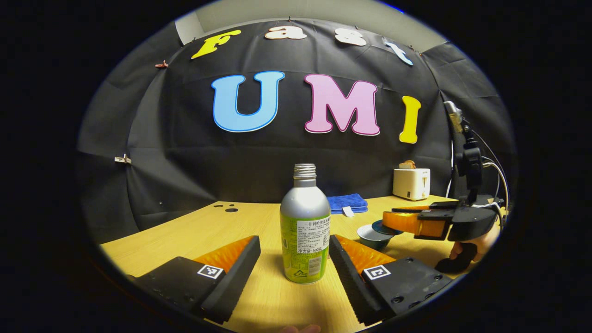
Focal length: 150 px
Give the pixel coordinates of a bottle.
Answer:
(305, 226)
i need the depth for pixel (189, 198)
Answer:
561 millimeters
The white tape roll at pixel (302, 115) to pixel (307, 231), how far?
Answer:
No white tape roll in view, so I can't say.
